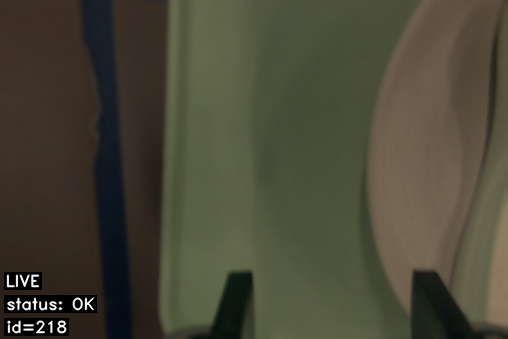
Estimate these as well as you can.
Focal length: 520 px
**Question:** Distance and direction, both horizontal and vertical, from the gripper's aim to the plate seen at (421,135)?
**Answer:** Right 3.5 cm, up 4.6 cm.

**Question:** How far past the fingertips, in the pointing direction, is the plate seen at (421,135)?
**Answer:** 5.1 cm.

